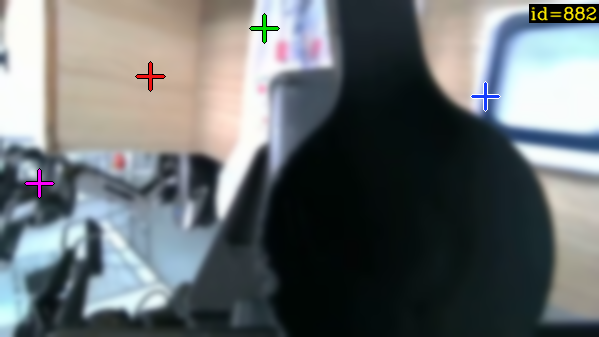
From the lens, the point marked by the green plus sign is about 14.8 inches away.
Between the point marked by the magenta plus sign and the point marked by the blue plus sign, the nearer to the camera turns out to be the point marked by the blue plus sign.
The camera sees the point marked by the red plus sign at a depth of 23.7 inches.
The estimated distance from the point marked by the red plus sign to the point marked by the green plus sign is 13.2 inches.
